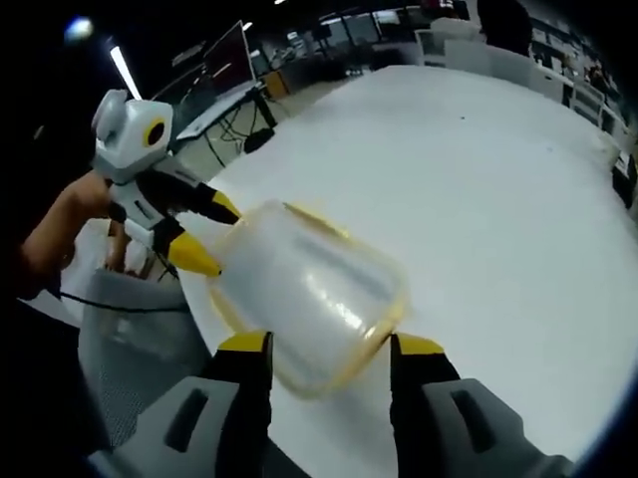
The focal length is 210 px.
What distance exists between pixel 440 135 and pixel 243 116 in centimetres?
331.9

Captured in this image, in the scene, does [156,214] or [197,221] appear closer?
[156,214]

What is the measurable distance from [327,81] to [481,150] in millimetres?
4588

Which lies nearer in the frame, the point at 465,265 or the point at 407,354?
the point at 407,354

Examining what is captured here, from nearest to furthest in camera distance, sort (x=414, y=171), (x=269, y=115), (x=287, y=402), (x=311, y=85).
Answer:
(x=287, y=402)
(x=414, y=171)
(x=269, y=115)
(x=311, y=85)

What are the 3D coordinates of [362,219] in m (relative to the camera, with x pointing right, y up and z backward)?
(0.042, 0.027, -0.249)

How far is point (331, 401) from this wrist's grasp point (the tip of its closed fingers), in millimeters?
88

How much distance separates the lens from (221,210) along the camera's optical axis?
0.655ft

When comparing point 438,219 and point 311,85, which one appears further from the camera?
point 311,85

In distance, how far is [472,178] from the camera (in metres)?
0.23

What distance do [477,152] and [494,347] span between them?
279 millimetres

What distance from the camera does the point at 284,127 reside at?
0.53 meters

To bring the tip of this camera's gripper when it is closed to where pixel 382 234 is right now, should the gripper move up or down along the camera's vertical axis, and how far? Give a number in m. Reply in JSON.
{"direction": "up", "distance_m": 0.064}

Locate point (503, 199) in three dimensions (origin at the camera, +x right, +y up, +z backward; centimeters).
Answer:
(22.3, 5.4, -19.3)

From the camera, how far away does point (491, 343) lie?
0.13 meters

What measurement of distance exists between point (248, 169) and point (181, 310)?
0.33 metres

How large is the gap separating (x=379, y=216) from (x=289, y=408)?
0.23 metres

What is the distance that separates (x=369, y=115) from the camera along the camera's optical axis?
415mm

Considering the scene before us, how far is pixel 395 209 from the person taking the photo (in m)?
0.24

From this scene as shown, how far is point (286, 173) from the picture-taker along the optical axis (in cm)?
36.8

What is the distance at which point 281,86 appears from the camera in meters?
3.64

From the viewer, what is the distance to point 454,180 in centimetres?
23.6

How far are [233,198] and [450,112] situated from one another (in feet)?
1.63

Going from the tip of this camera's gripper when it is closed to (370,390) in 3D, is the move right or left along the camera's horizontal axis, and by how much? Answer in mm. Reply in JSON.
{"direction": "right", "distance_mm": 25}

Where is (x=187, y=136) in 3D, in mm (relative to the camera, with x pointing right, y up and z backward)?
(-415, 314, -470)

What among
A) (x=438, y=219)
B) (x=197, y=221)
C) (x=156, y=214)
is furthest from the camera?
(x=197, y=221)

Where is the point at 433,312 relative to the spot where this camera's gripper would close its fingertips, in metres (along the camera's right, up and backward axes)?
(0.083, -0.007, -0.037)
